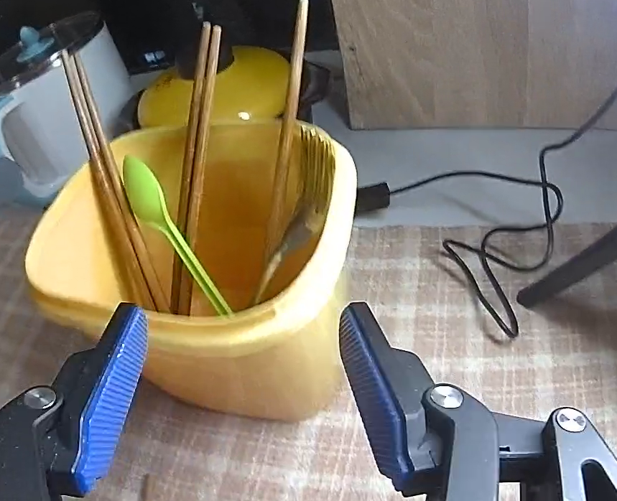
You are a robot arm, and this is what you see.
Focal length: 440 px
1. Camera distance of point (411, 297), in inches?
11.5 inches
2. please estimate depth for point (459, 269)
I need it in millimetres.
298 millimetres
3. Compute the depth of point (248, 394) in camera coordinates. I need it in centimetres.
20.8 centimetres
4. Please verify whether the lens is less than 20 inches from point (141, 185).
yep
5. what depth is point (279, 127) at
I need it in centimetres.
20.2 centimetres
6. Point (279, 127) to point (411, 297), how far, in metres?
0.151 metres
